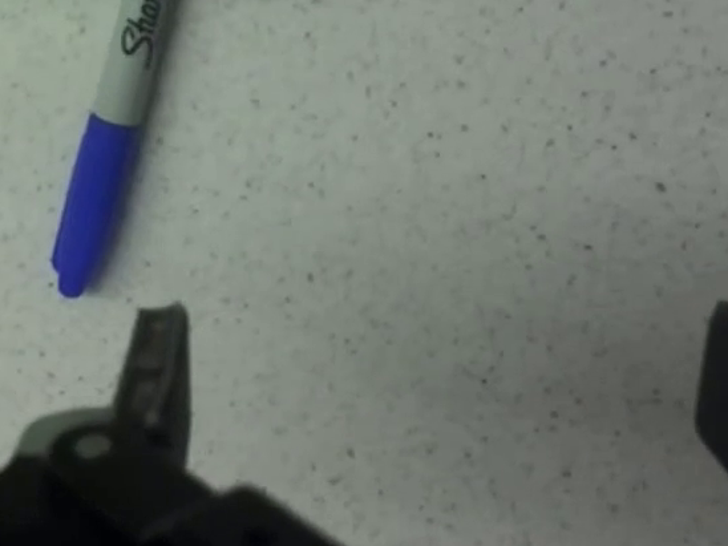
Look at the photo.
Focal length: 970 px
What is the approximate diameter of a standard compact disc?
About 12 centimetres

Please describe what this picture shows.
A marker with a blue cap and a grey barrel lies on a pale speckled surface, with dark gripper parts visible at the lower left and right edges.

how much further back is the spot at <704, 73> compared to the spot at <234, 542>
14.5 cm.

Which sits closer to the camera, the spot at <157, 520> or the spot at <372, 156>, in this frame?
The spot at <157, 520>.

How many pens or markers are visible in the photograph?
There is one.

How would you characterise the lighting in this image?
Rather dim, with a slight greenish tint

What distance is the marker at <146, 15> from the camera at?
22.9 cm.

